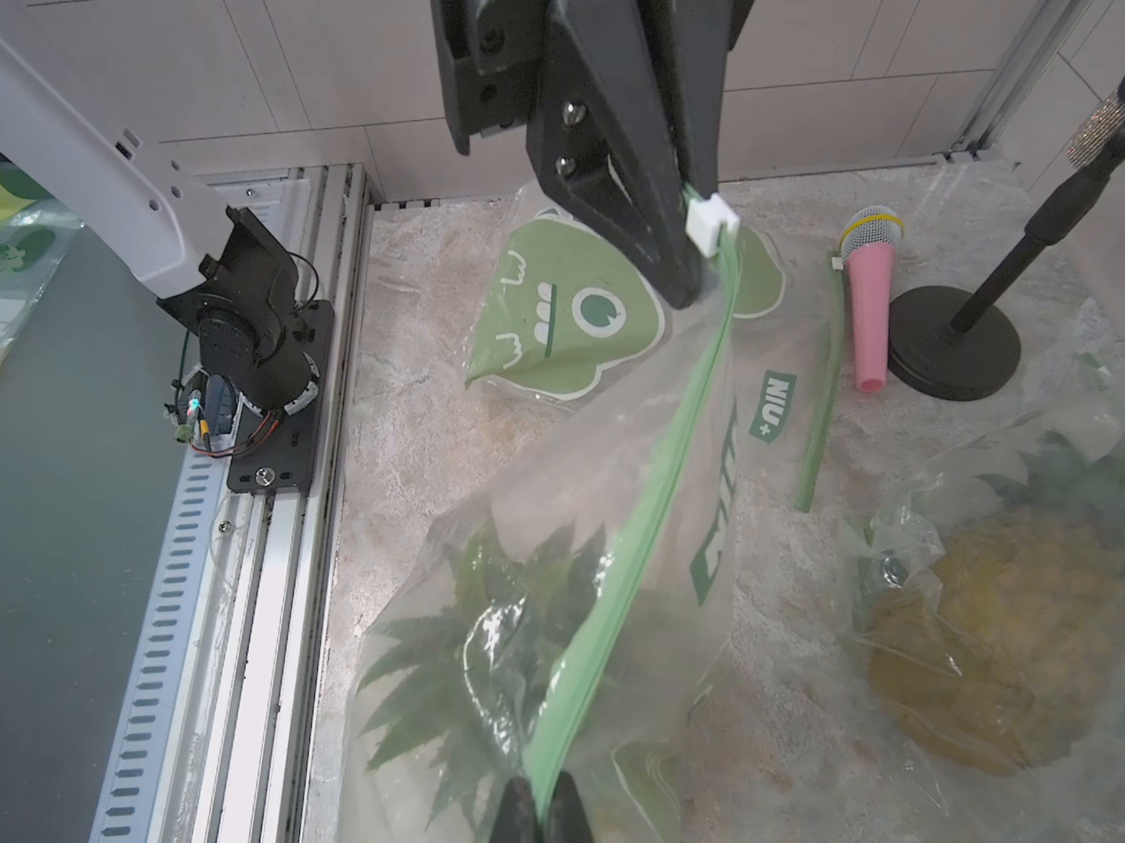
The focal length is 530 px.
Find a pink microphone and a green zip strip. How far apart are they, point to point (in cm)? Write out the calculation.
Pink microphone: pixel (873, 232), depth ≈ 49.0 cm
Green zip strip: pixel (836, 315), depth ≈ 50.2 cm
Difference in the image plane ≈ 7.3 cm
Depth difference = 50.2 - 49.0 = 1.2 cm
Straight-line distance = √(difference in the image plane² + depth difference²) = √(7.3² + 1.2²) = 7.4 cm
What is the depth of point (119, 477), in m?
0.480
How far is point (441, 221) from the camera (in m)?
0.606
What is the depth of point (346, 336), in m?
0.542
